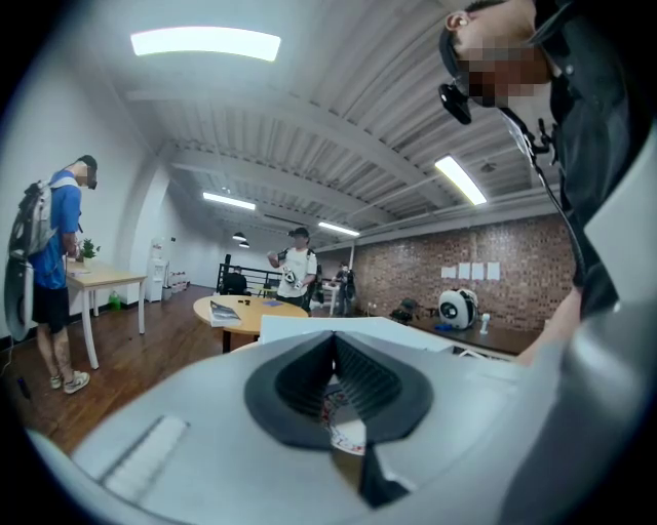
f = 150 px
Question: what is distance of the spot at 357,267 to the camera
Answer: 5.21 m

Question: what is distance of the spot at 411,122 to the camera
Answer: 1.31 m

Question: what is distance of the spot at 439,336 to the camera
Answer: 1.03 m

Question: what is distance of the spot at 355,266 to the camera
Answer: 5.34 m

Question: what is distance of the spot at 282,304 to the camera
Answer: 1.57 m

Question: what is distance of the spot at 286,212 to the camera
Answer: 4.44 m

